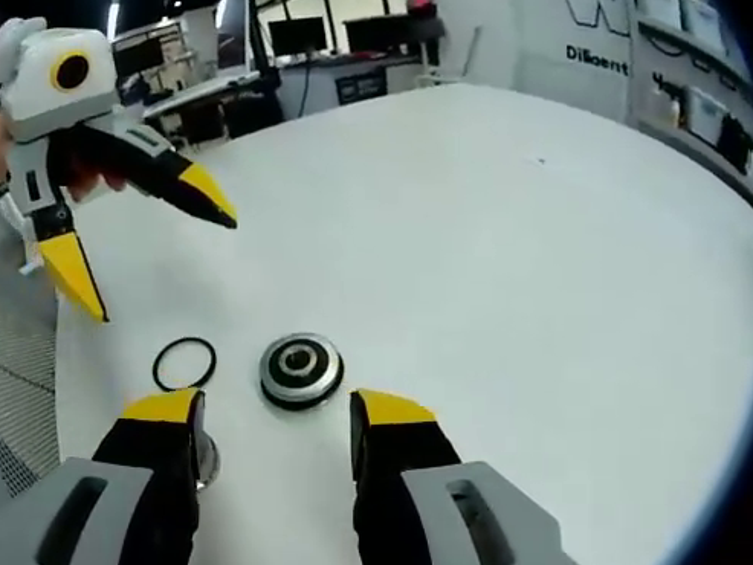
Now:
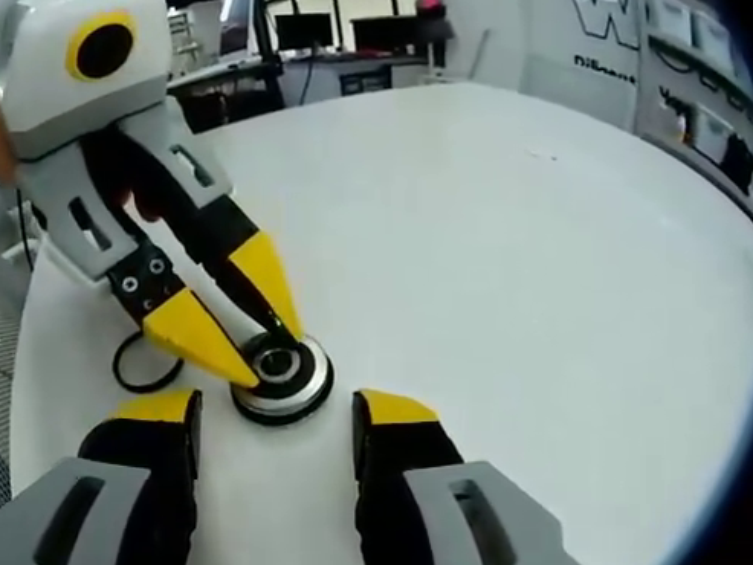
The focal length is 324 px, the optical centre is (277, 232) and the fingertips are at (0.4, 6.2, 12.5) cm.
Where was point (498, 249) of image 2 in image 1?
[489, 253]
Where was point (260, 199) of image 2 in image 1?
[268, 213]
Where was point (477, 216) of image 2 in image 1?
[470, 222]
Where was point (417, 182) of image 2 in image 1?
[414, 192]
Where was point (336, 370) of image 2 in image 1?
[346, 364]
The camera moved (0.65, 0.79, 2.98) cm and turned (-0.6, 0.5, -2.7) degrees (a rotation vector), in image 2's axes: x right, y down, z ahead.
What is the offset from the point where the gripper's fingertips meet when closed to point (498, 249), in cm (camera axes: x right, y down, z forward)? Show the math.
In image 1: (489, 253)
Lens distortion: too large to triangulate
Depth by eye ≈ 18.7 cm
Right of the camera ≈ 15.4 cm
Down from the camera ≈ 1.2 cm
From the fingertips = (right, down, depth) - fingertips = (15.4, 1.2, 18.7) - (0.4, 6.2, 12.5) = (15.0, -5.0, 6.2) cm
Would the fingertips close on that exact spot? no
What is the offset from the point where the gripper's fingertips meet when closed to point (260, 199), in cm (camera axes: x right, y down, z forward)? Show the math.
In image 1: (268, 213)
Lens distortion: too large to triangulate
Depth by eye ≈ 29.3 cm
Right of the camera = (x - centre x) * depth / focal length = (260 - 277) * 29.3 / 324 = -1.5 cm
Down from the camera = (y - centre y) * depth / focal length = (199 - 232) * 29.3 / 324 = -3.0 cm
From the fingertips = (right, down, depth) - fingertips = (-1.5, -3.0, 29.3) - (0.4, 6.2, 12.5) = (-1.9, -9.2, 16.8) cm
Would the fingertips close on that exact spot? no
